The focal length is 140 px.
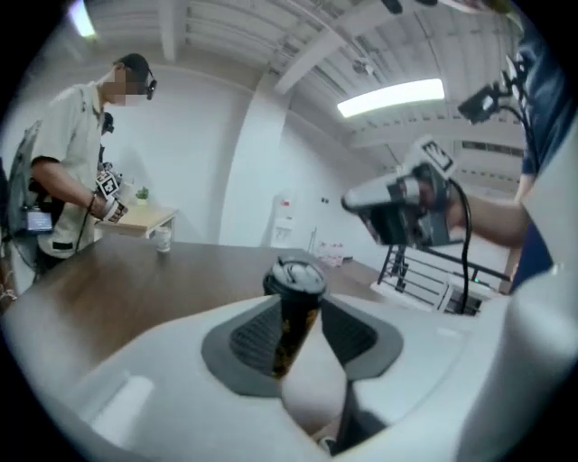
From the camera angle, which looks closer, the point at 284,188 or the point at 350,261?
the point at 284,188

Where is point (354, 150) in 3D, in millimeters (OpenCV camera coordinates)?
(1342, -1736, 2601)

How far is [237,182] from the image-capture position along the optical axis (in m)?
1.518

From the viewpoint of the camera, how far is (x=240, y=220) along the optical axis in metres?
1.668

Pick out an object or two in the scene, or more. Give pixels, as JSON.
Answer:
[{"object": "travel cup", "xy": [293, 329]}]

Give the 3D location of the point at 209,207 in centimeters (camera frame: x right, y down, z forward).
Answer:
(-108.1, -27.9, 156.4)

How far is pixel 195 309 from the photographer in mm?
254

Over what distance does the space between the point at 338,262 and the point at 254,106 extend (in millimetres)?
3055

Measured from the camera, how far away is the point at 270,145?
1.584m

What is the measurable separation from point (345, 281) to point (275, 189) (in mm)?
1695

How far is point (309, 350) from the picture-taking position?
0.745 feet

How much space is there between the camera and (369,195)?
0.487ft

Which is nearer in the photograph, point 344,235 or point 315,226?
point 315,226

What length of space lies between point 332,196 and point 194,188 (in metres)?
2.325

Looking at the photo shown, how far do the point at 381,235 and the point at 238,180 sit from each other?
166.3 centimetres

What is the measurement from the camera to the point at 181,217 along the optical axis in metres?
1.409

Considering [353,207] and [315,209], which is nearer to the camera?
[353,207]

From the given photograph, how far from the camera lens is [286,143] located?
6.108ft
